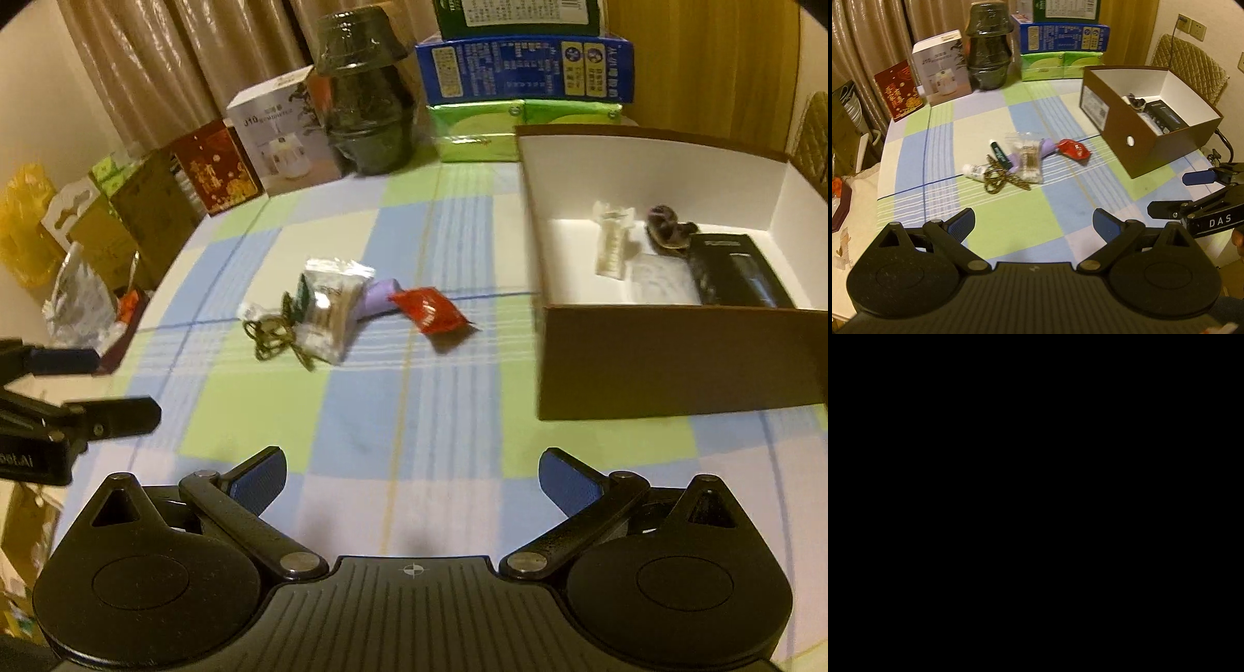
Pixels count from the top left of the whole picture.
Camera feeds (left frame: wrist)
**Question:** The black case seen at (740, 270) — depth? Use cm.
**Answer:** Maybe 23.2 centimeters.

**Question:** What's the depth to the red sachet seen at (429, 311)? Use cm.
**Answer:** Roughly 30.4 centimeters.

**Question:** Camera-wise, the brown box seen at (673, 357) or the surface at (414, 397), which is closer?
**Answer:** The brown box seen at (673, 357), I think.

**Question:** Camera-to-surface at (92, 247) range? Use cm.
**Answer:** Looks like 85.2 centimeters.

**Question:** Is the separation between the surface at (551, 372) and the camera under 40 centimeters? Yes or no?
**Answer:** Yes.

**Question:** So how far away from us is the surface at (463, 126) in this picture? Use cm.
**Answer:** 43.9 centimeters, roughly.

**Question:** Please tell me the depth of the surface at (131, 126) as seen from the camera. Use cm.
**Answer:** Estimated at 119.6 centimeters.

